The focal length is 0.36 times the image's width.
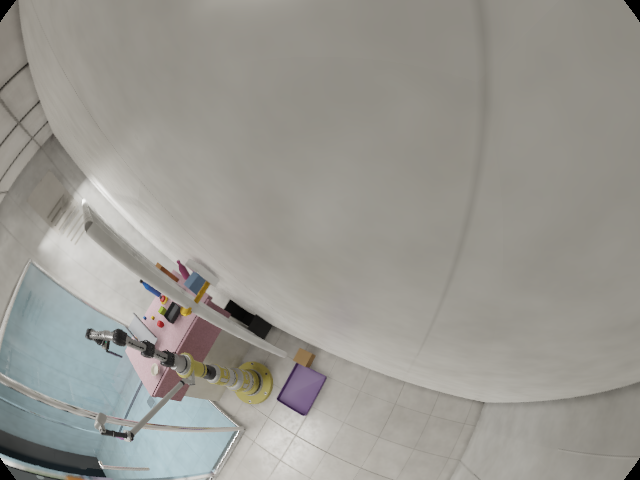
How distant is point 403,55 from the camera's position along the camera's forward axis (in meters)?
0.073

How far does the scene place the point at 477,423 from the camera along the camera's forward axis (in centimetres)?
106.6

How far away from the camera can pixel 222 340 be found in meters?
1.758

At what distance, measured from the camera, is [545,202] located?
8.5 centimetres

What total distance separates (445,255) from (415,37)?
6.00 inches

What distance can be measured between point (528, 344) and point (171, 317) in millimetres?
1988

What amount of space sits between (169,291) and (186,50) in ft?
3.145

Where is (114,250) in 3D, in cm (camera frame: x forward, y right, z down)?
(59.5, -72.1, 3.7)

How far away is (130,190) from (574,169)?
915 millimetres

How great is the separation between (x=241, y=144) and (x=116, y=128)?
1.032ft

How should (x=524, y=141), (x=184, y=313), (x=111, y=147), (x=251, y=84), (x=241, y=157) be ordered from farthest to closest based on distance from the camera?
1. (x=184, y=313)
2. (x=111, y=147)
3. (x=241, y=157)
4. (x=251, y=84)
5. (x=524, y=141)

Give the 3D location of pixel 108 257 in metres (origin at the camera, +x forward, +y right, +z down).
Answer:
(1.960, -2.508, 0.208)

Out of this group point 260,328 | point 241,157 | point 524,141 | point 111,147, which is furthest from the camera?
point 260,328

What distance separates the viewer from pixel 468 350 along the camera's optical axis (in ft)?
1.064

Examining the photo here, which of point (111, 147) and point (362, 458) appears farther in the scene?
point (362, 458)

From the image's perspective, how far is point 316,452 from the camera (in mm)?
1309

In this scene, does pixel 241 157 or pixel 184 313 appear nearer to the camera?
pixel 241 157

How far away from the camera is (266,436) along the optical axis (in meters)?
1.476

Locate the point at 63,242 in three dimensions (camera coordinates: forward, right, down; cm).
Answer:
(142.1, -278.4, 2.7)

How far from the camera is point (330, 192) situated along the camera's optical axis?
17.3 cm

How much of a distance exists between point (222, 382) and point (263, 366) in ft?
1.726

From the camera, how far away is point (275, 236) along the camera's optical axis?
11.49 inches

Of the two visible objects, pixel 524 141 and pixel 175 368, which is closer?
pixel 524 141
